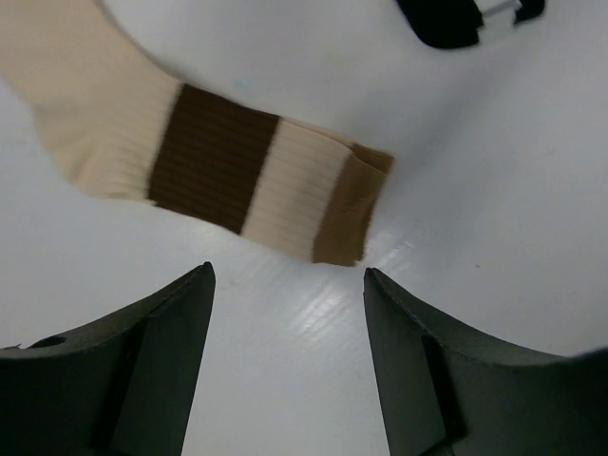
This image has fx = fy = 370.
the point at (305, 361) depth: 26 cm
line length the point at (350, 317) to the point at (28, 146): 24 cm
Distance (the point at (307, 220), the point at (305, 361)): 10 cm
